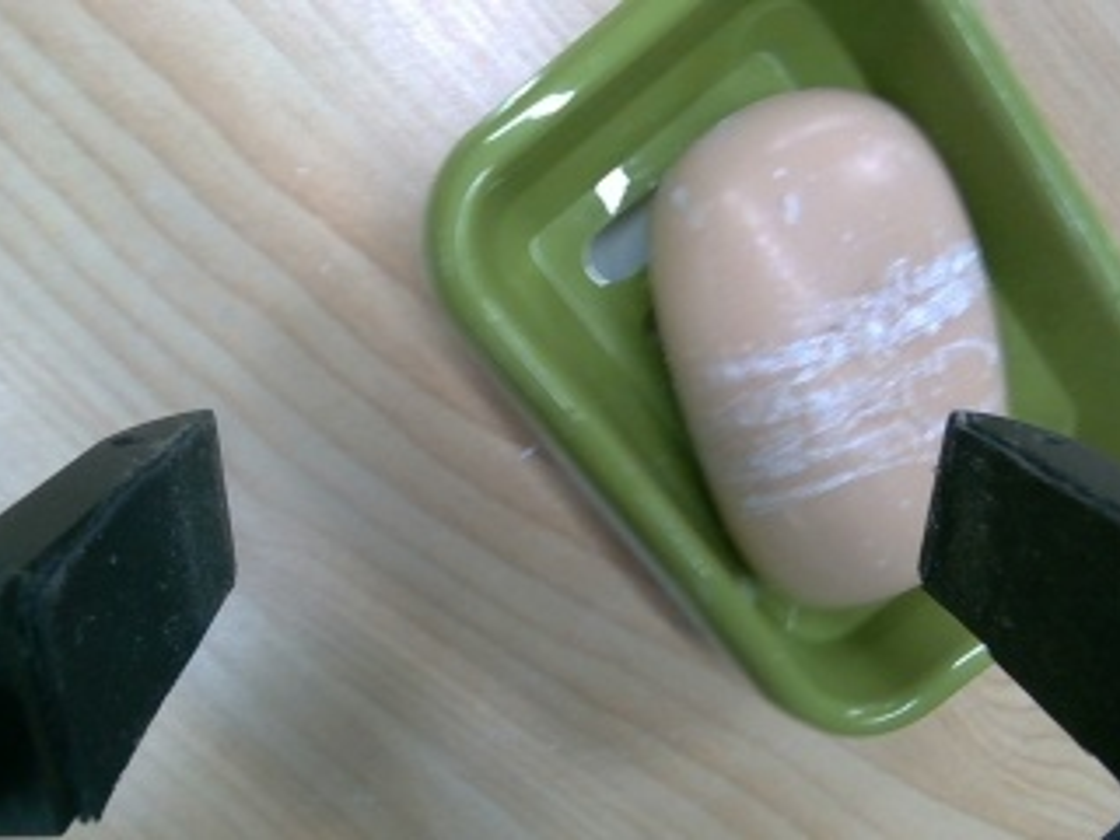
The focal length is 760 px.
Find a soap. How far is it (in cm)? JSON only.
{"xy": [817, 267], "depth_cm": 11.8}
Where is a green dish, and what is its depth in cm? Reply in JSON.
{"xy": [593, 152], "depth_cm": 13.9}
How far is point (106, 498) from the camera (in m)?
0.069
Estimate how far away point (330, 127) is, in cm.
14.2
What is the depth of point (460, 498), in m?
0.157
